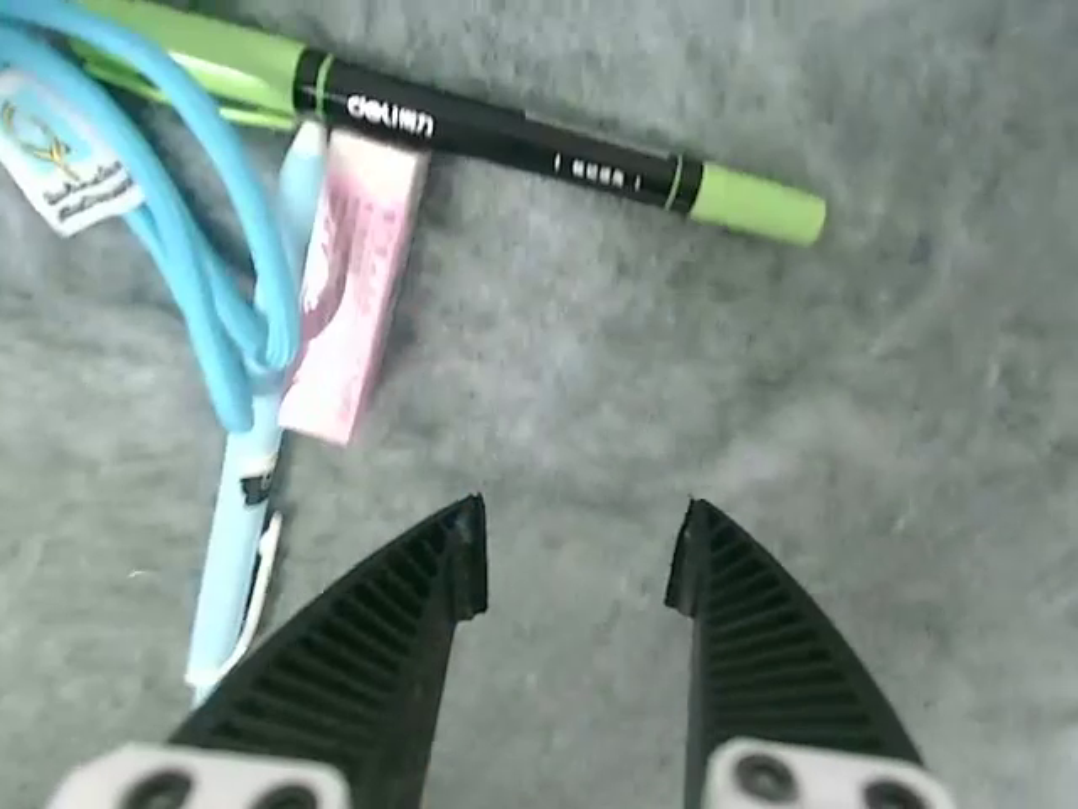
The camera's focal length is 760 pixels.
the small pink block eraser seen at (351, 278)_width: 1.9 cm.
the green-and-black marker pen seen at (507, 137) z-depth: 15.4 cm.
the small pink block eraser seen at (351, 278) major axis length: 6.6 cm.
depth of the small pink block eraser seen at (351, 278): 16.2 cm.
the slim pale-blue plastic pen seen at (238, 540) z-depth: 19.1 cm.
